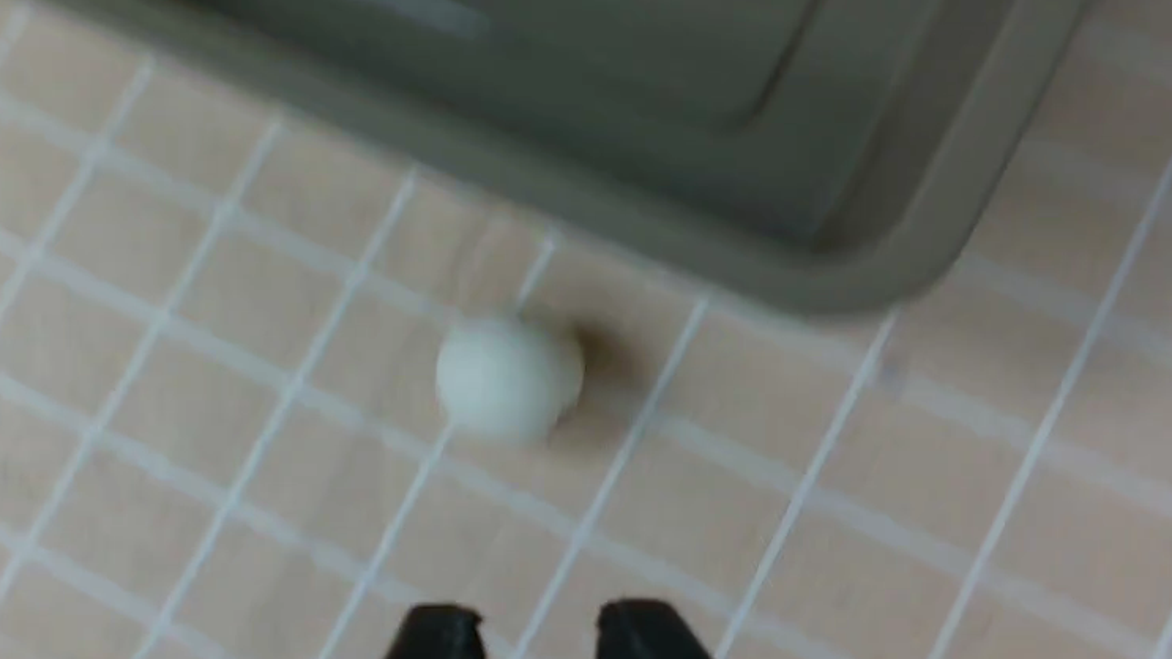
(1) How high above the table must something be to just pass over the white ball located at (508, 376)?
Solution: It reaches 3.7 centimetres.
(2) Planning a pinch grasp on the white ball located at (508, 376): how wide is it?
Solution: roughly 3.8 centimetres
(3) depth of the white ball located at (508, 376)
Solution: I'd say 36.9 centimetres.
